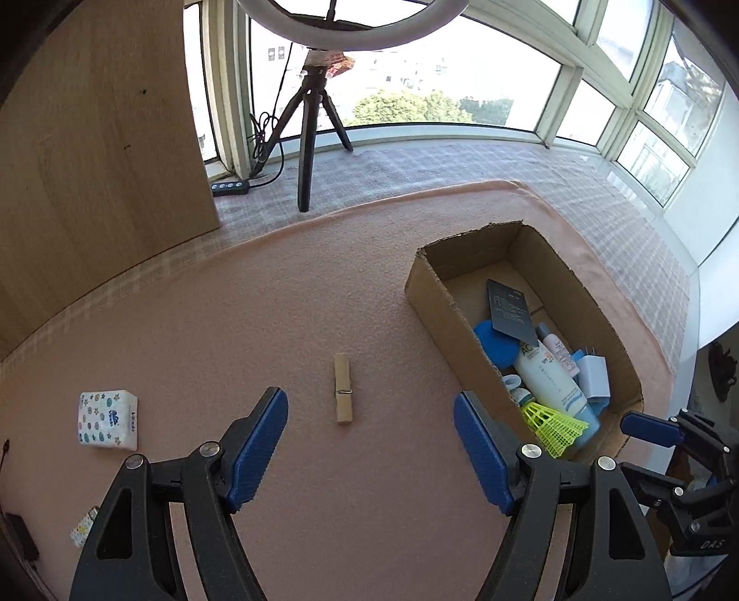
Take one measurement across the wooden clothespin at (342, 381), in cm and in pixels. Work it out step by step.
Physical size ≈ 6.0 cm
Edge pixels: (341, 352), (345, 423)
Size in the image = √((345 - 341)² + (423 - 352)²) = 71 px
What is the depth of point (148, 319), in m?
0.241
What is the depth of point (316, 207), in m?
0.355
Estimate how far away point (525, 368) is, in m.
0.235
